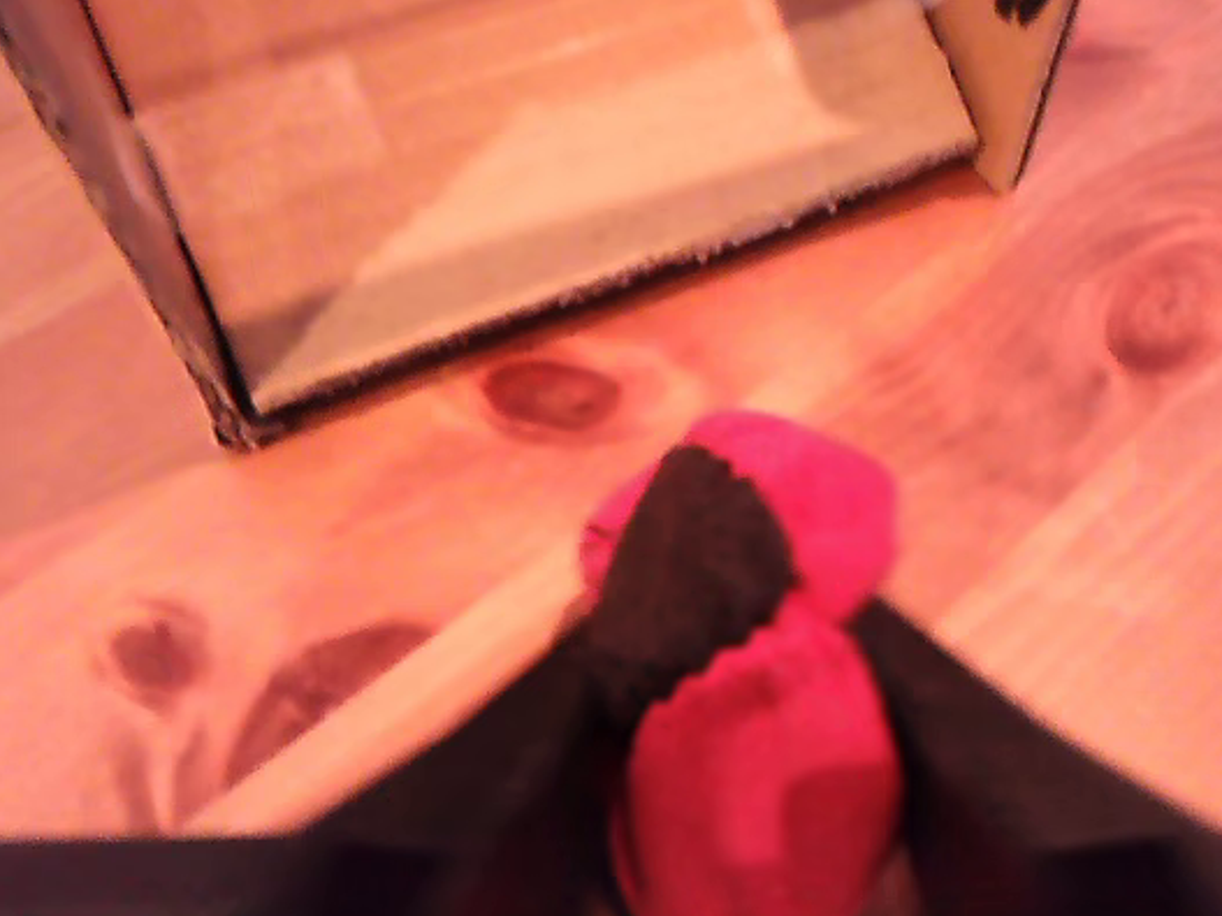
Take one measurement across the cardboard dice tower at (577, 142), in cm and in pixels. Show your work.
True span ~ 15.4 cm
Edge pixels: (59, 142), (1028, 142)
Span in pixels = 1028 - 59 = 969 px
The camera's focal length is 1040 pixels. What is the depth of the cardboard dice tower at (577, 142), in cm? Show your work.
Distance = focal length * true span / span in pixels = 1040 * 15.4 / 969 = 16.5 cm
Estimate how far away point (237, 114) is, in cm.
16.4
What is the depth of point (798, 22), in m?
0.191
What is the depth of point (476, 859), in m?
0.075
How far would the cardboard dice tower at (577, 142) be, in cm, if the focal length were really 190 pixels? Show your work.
Distance = focal length * true span / span in pixels = 190 * 15.4 / 969 = 3.0 cm
